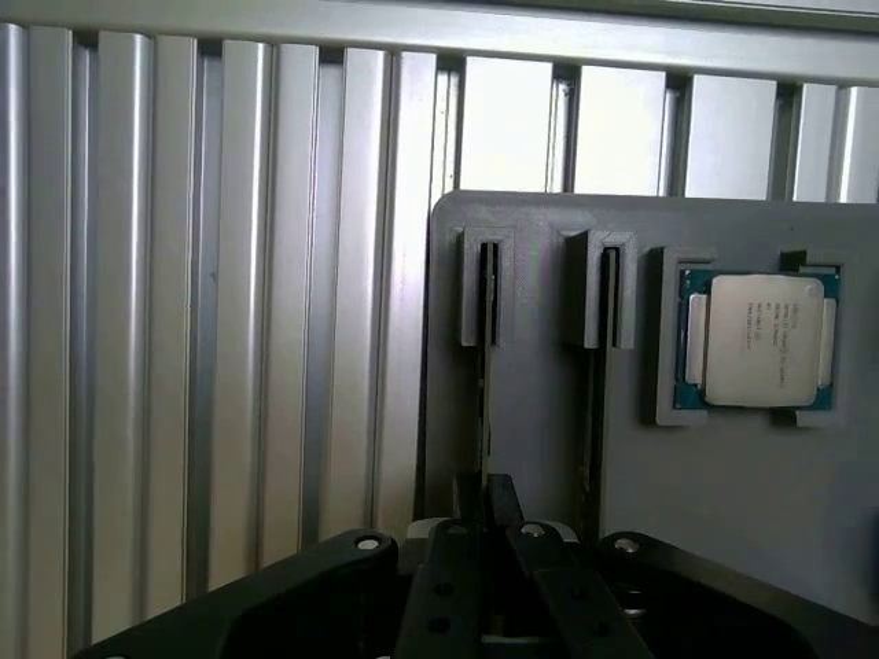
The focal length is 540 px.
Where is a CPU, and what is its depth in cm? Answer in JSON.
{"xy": [762, 338], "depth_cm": 16.9}
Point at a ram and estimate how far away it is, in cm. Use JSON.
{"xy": [484, 390], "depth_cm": 17.5}
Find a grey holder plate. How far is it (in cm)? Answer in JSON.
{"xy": [714, 508], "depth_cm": 18.5}
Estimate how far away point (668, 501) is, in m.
0.184
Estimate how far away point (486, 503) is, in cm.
13.3
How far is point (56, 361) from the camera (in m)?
0.180
